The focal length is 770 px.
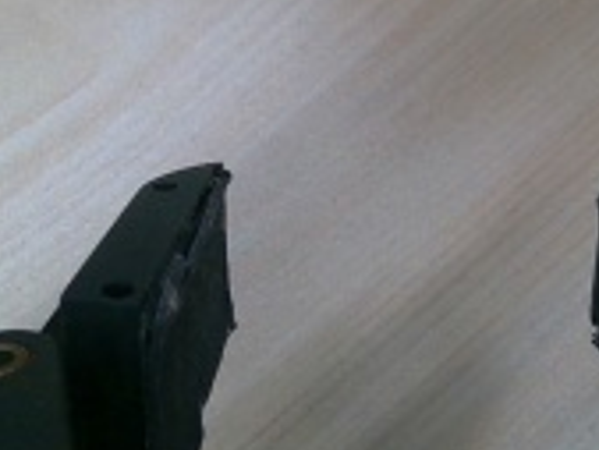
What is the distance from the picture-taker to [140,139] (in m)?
0.15

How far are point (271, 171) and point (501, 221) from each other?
43 mm

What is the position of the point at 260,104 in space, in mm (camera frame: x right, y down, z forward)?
(-7, -23, 148)

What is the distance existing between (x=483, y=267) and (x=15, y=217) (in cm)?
8.5

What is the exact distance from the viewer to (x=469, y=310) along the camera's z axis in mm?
134

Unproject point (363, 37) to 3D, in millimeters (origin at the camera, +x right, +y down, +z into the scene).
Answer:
(13, -37, 151)

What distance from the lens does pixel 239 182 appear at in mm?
143

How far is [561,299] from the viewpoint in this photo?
13.5 centimetres

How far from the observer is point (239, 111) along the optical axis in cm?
14.7

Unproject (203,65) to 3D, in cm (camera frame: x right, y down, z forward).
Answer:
(-1.8, -3.1, 15.0)

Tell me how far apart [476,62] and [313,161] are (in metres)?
0.04

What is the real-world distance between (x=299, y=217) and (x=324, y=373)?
2.8cm

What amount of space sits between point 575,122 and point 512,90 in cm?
1.4

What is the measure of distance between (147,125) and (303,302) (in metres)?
0.04

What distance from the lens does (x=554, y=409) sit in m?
0.13

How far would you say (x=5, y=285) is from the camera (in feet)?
0.46

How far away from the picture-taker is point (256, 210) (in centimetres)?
14.1

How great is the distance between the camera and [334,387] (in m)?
0.13
